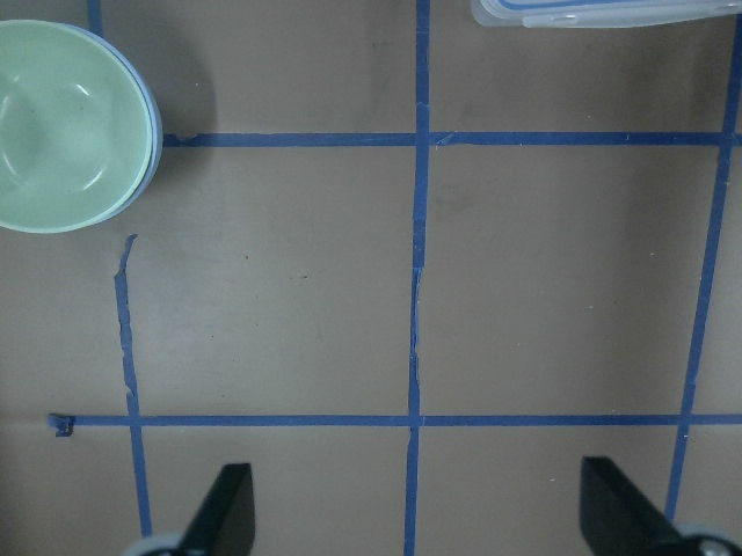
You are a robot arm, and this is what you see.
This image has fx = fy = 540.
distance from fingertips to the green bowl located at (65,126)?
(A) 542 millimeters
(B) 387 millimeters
(B)
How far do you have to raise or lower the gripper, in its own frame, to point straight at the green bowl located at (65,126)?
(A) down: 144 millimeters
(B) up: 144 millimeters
(B)
